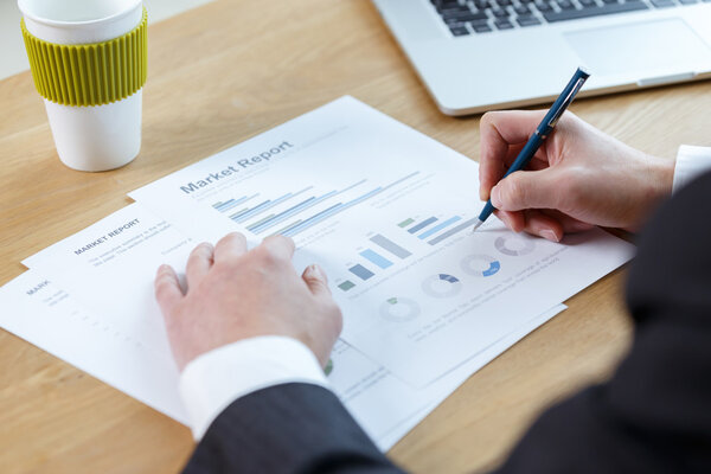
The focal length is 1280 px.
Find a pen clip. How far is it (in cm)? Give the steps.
Position in the image: (567, 102)
Edge pixels: (550, 127), (584, 77)
Size in pixels = sqrt((584 - 550)^2 + (127 - 77)^2) = 60 px
Real size ≈ 3.9 cm
Depth = focal length * real size / size in pixels = 1280 * 3.9 / 60 = 83.2 cm
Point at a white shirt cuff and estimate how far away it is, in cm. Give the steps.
Position in the image: (243, 375)
Edge pixels: (181, 397), (311, 351)
Size in pixels = sqrt((311 - 181)^2 + (397 - 351)^2) = 138 px
Real size ≈ 7.5 cm
Depth = focal length * real size / size in pixels = 1280 * 7.5 / 138 = 69.6 cm
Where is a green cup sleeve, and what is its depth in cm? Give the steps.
Position in the image: (89, 68)
Edge pixels: (32, 72), (147, 62)
Size in pixels = sqrt((147 - 32)^2 + (72 - 62)^2) = 115 px
Real size ≈ 7.6 cm
Depth = focal length * real size / size in pixels = 1280 * 7.6 / 115 = 84.6 cm
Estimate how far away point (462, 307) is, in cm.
79.3
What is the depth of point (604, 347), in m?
0.776
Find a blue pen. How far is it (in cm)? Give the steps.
Position in the image: (540, 133)
Edge pixels: (472, 231), (584, 70)
Size in pixels = sqrt((584 - 472)^2 + (231 - 70)^2) = 196 px
Real size ≈ 13.1 cm
Depth = focal length * real size / size in pixels = 1280 * 13.1 / 196 = 85.6 cm
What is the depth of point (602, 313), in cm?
79.9
